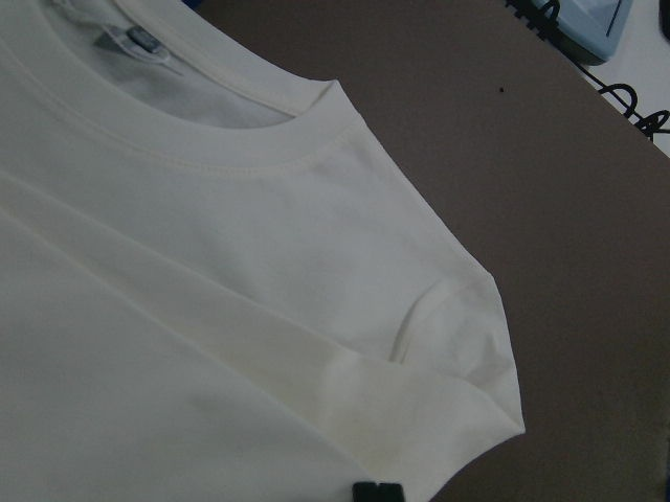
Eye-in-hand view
Prompt: Tell me how far into the scene the surface at (573, 254) sits, measured from the camera. Round it. Spell it out.
Response: Thirteen inches.

Prompt: Depth check: is the surface at (595, 178) in front of the surface at (128, 296) from the camera's point of view? True or false?
Response: False.

Prompt: depth of the surface at (436, 168)
Round it. Spell it out.
Response: Eleven inches.

Prompt: Tell me the distance between the camera and the surface at (160, 316). Round it. Spell it out.
Response: Eight inches.

Prompt: Estimate the distance that separates the surface at (573, 254) and the surface at (128, 296). Round it. Spell it out.
Response: Eleven inches.

Prompt: depth of the surface at (642, 299)
Round it. Spell it out.
Response: Fourteen inches.

Prompt: The surface at (414, 93) — depth? Round it. Spell it out.
Response: Twelve inches.

Prompt: Between the surface at (160, 316) and the surface at (642, 299), what's the distance? Round it. Spell it out.
Response: Thirteen inches.

